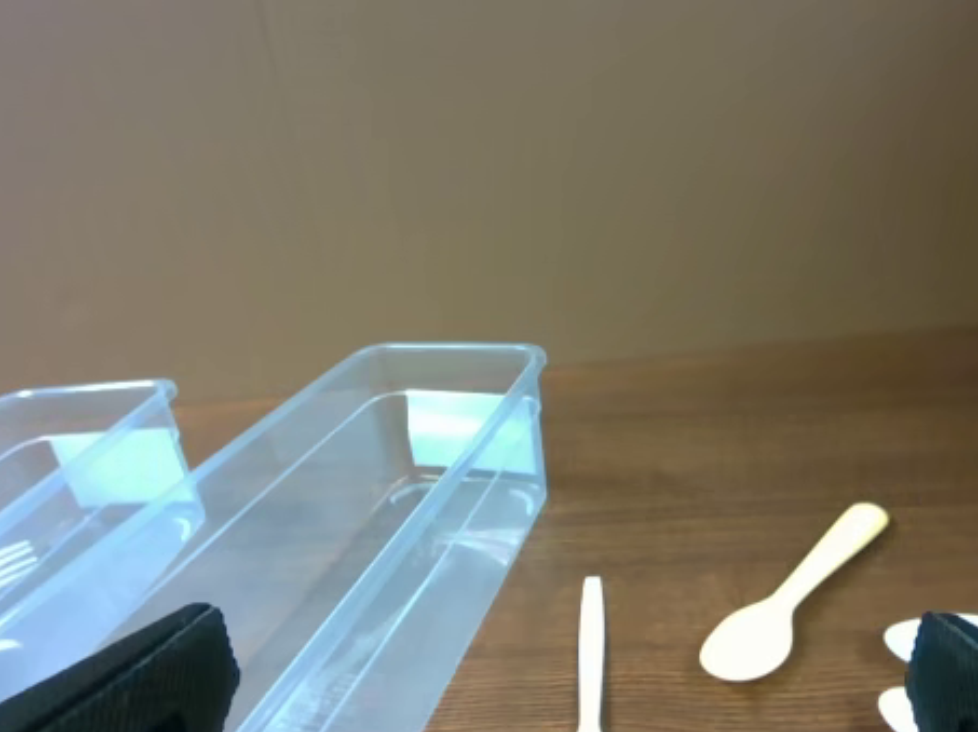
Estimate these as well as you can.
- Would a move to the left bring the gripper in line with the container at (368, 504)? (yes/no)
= Yes
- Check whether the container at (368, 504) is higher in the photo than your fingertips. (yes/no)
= Yes
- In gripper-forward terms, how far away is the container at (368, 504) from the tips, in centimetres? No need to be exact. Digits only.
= 30
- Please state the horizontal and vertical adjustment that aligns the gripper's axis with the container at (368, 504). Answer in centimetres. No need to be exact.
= left by 13 / down by 18
